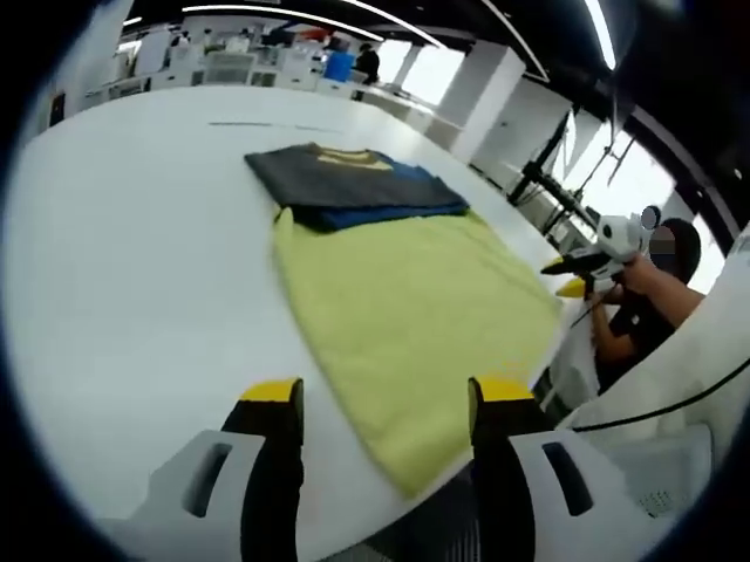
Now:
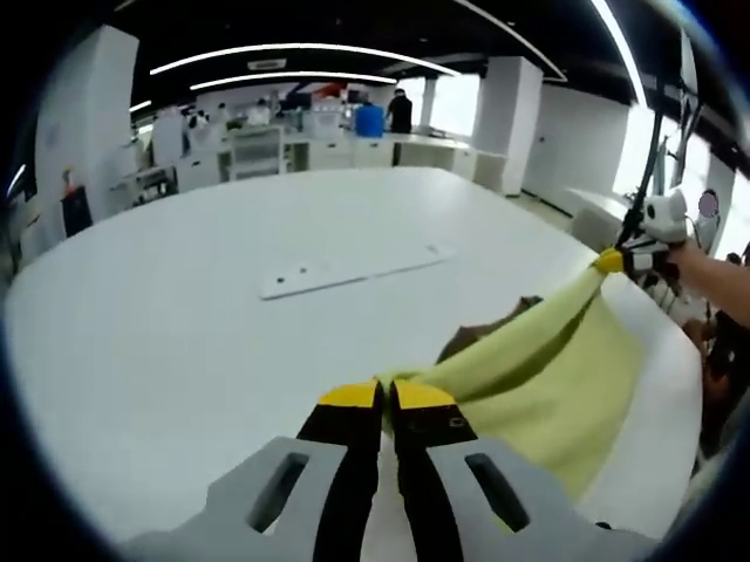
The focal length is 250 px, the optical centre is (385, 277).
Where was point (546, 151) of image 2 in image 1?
[505, 135]
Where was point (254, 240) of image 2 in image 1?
[213, 109]
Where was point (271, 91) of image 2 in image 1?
[256, 24]
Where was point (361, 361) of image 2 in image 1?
[249, 142]
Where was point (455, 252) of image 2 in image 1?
[339, 130]
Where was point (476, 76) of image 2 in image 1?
[461, 54]
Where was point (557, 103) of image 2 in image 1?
[530, 97]
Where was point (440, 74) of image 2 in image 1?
[427, 43]
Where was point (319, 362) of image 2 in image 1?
[228, 140]
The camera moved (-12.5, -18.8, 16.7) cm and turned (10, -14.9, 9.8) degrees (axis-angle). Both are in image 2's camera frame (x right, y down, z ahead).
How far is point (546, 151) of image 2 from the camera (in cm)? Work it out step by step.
Same point in image 1: (505, 135)
Lens distortion: too large to triangulate
Depth ≈ 342.6 cm
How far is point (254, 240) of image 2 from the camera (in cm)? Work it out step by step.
Same point in image 1: (213, 109)
Lens distortion: too large to triangulate
Depth ≈ 35.6 cm
